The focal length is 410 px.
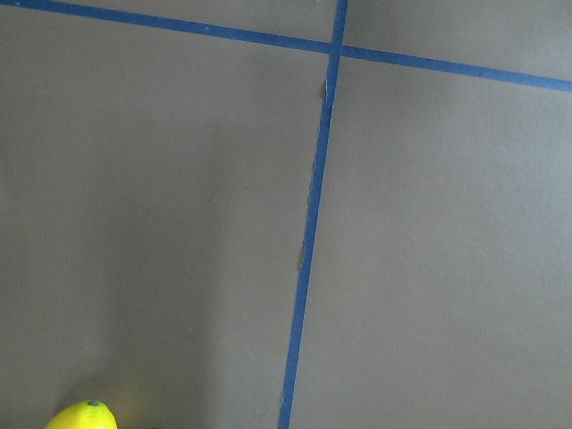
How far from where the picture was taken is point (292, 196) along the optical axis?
0.38 meters

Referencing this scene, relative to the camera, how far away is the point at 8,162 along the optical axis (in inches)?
14.33

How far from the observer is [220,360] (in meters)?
0.37

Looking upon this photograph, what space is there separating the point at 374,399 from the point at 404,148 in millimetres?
232

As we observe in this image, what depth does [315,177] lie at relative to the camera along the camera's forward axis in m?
0.38

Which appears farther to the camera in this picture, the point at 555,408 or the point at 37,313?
the point at 555,408

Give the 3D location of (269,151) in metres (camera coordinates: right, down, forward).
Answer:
(-0.016, -0.056, 0.375)

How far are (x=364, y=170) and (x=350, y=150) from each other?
22 millimetres

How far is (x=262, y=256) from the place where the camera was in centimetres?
37.3

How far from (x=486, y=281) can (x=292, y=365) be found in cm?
19.5

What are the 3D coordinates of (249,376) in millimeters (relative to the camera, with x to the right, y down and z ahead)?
(-34, 147, 372)

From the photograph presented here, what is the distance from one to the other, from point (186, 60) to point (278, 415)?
33.1cm

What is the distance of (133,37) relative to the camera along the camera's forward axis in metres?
0.37

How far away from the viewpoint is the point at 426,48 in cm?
38.3

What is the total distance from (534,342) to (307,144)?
28.2cm

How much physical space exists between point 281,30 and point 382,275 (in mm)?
243

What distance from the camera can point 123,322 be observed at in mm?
367

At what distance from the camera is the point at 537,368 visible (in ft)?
1.26

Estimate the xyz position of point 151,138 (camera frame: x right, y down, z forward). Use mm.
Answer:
(-121, -67, 370)
